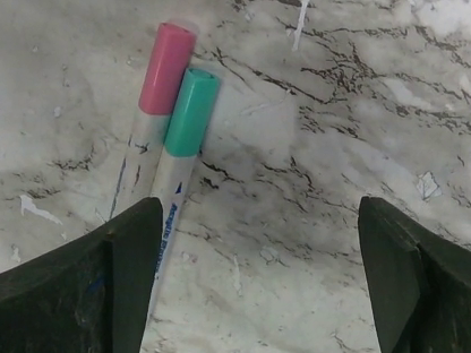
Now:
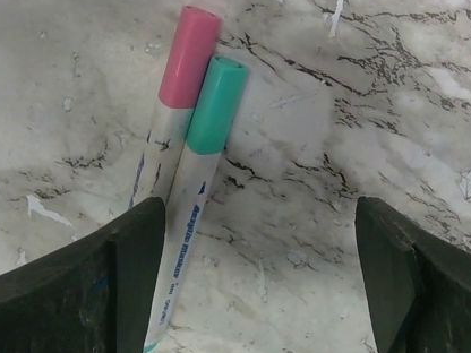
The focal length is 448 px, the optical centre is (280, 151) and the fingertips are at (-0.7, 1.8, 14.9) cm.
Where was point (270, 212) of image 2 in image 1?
[243, 211]
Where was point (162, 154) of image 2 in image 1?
[141, 156]
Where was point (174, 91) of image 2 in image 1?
[152, 99]
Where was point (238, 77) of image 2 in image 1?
[211, 87]
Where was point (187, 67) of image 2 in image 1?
[163, 77]
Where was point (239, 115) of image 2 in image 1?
[212, 122]
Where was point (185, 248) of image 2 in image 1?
[164, 244]
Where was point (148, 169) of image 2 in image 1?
[129, 170]
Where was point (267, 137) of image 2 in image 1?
[239, 141]
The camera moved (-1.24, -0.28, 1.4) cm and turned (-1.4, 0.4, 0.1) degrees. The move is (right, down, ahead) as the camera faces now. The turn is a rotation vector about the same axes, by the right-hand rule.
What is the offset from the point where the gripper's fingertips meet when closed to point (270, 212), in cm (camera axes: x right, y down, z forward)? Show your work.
Match in image 1: (243, 211)
Lens distortion: small
Corrected for the turn = (243, 211) rotated by (1.4, -0.4, -0.1) degrees = (240, 200)
Parallax in x = 240 - 270 = -30 px
Pixels from centre = 240 - 280 = -40 px
Depth = (focal length * move right - pixels from centre * move ahead) / parallax = (448 * (-1.24) - (-40) * 1.4) / (-30) = (-555.52 - (-56)) / (-30) = -499.52 / (-30) = 16.7 cm
Right of the camera = (x - centre x) * depth / focal length = (270 - 280) * 16.7 / 448 = -0.4 cm
Down from the camera = (y - centre y) * depth / focal length = (212 - 151) * 16.7 / 448 = 2.3 cm
From the fingertips = (right, down, depth) - fingertips = (-0.4, 2.3, 16.7) - (-0.7, 1.8, 14.9) = (0.3, 0.5, 1.8) cm
Between the fingers? maybe
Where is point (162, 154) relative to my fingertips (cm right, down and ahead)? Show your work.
Match in image 1: (141, 156)
Lens distortion: small
Corrected for the turn = (141, 156) rotated by (1.4, -0.4, -0.1) degrees = (138, 145)
Parallax in x = 138 - 162 = -24 px
Pixels from centre = 138 - 280 = -142 px
Depth = (focal length * move right - pixels from centre * move ahead) / parallax = (448 * (-1.24) - (-142) * 1.4) / (-24) = (-555.52 - (-198.8)) / (-24) = -356.72 / (-24) = 14.9 cm
Right of the camera = (x - centre x) * depth / focal length = (162 - 280) * 14.9 / 448 = -3.9 cm
Down from the camera = (y - centre y) * depth / focal length = (154 - 151) * 14.9 / 448 = 0.1 cm
From the fingertips = (right, down, depth) - fingertips = (-3.9, 0.1, 14.9) - (-0.7, 1.8, 14.9) = (-3.2, -1.7, 0.0) cm
Between the fingers? maybe
